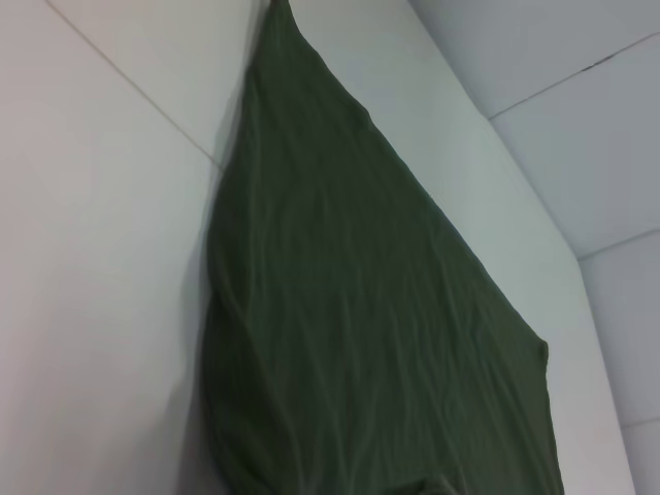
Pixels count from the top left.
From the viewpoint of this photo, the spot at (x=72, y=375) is 227 mm away.
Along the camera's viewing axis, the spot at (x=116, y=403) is 238 mm out.
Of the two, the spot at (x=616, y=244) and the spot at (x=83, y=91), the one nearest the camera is the spot at (x=83, y=91).
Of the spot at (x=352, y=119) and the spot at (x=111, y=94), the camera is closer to the spot at (x=111, y=94).
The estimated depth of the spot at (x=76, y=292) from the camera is 242 mm.
